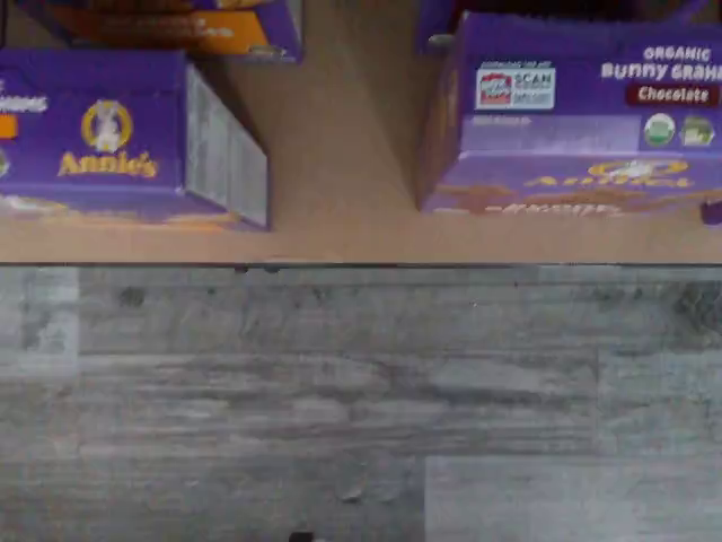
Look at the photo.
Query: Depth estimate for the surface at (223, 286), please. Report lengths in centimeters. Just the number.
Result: 49
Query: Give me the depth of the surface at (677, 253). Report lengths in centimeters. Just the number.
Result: 42
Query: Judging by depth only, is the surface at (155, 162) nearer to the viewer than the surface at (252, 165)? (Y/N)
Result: Y
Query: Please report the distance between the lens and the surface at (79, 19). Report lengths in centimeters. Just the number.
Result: 35
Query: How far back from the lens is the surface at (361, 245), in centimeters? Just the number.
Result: 42
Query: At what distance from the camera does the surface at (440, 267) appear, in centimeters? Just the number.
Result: 44
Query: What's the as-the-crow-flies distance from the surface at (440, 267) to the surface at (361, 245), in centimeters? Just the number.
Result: 6
